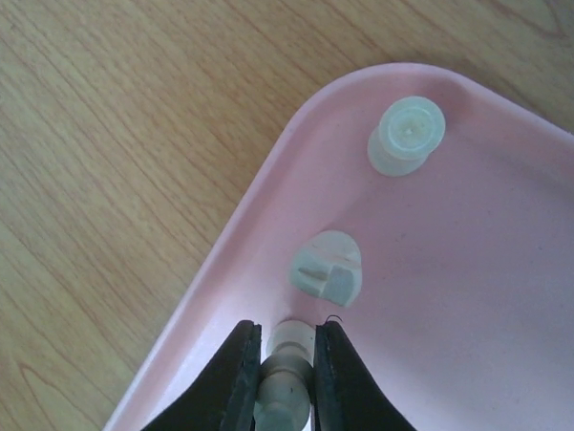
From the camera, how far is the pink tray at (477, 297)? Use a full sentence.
The distance between the lens and the pink tray at (477, 297) is 0.105m.

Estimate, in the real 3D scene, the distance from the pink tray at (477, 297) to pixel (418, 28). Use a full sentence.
Measured in 3D, the distance from the pink tray at (477, 297) to pixel (418, 28) is 0.080m.

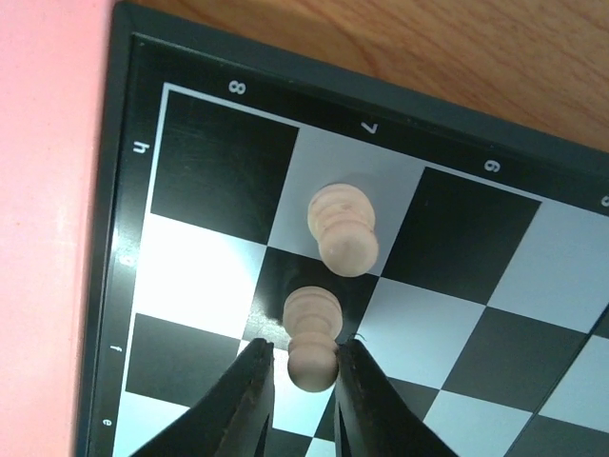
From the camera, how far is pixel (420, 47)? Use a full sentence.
The distance between the lens and pixel (420, 47) is 0.095m.

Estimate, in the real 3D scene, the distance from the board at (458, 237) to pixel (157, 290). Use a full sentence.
Measured in 3D, the distance from the board at (458, 237) to pixel (157, 290) is 0.083m.

